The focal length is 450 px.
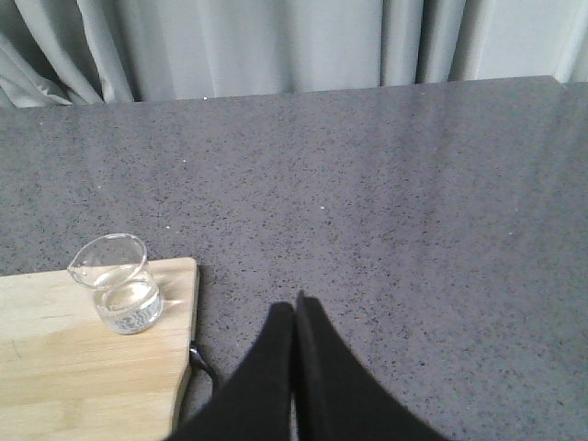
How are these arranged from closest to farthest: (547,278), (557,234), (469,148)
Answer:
(547,278)
(557,234)
(469,148)

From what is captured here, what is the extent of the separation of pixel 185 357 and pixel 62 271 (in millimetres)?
146

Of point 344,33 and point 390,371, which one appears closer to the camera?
point 390,371

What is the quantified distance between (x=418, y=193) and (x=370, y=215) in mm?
61

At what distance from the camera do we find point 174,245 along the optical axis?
422 mm

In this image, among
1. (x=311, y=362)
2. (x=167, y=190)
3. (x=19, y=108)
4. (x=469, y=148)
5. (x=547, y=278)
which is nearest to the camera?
(x=311, y=362)

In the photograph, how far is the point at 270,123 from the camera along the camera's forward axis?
0.577 m

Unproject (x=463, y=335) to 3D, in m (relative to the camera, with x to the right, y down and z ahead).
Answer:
(0.125, 0.094, 0.341)

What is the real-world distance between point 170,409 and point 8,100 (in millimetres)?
552

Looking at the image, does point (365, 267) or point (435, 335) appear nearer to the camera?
point (435, 335)

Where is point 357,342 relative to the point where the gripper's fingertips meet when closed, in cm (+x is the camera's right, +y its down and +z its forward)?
(4.5, 6.7, 22.3)

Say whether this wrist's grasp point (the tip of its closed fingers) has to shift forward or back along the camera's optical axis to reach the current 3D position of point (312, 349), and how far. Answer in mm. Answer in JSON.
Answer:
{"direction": "back", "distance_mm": 29}

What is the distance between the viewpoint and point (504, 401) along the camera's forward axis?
0.996 feet

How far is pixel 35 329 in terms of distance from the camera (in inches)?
13.36

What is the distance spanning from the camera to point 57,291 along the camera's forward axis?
1.197 feet

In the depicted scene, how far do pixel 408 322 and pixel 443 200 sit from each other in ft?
0.504

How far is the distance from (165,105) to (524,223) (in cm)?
46.8

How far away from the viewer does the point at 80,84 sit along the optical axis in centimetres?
60.9

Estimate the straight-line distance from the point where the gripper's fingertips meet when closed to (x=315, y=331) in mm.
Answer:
23

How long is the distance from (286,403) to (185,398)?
0.888ft

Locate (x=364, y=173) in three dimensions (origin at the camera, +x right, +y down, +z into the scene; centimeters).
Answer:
(7.4, -4.1, 49.3)

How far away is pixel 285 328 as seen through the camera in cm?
9.7

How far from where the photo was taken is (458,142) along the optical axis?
528mm

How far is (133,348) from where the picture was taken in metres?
0.323

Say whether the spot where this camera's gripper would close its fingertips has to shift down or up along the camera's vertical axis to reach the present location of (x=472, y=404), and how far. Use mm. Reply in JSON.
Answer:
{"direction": "down", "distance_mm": 98}

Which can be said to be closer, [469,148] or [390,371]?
[390,371]

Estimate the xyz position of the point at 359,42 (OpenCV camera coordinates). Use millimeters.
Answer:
(83, -222, 597)
